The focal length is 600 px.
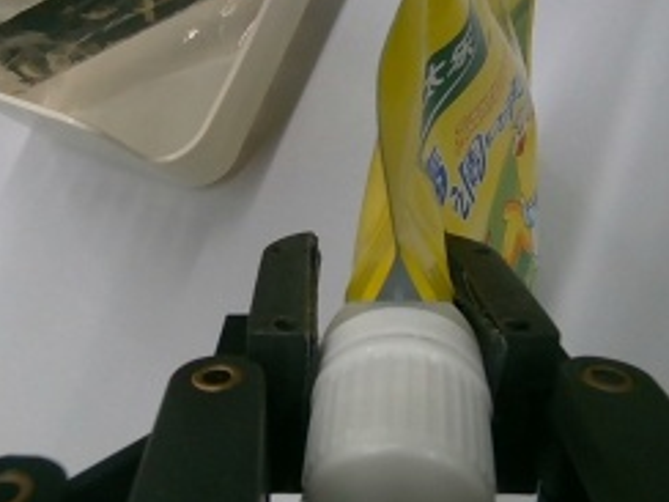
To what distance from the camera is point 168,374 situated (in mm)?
274

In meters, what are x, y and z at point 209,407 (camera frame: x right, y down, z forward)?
(-0.015, 0.018, 0.069)

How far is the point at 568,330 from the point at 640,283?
0.111 feet

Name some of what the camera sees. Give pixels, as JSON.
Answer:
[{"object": "pouch", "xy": [459, 127]}]

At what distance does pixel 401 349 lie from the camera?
76 mm

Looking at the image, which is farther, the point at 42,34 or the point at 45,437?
the point at 45,437

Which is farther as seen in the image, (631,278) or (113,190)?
(113,190)

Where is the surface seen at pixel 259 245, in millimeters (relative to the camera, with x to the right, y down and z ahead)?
(-36, -3, 281)

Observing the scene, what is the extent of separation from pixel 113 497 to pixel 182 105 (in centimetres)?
26.6

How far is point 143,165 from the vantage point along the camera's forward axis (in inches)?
10.04

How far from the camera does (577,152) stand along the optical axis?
261 mm

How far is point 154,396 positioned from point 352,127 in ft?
0.52

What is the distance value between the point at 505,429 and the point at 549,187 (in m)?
0.21

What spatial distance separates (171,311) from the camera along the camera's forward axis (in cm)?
28.2

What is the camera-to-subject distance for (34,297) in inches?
11.76

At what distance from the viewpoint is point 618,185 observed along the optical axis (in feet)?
0.83

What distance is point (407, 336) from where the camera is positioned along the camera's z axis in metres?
0.08

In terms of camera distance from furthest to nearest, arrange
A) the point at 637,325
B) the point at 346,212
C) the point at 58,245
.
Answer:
the point at 58,245 > the point at 346,212 > the point at 637,325
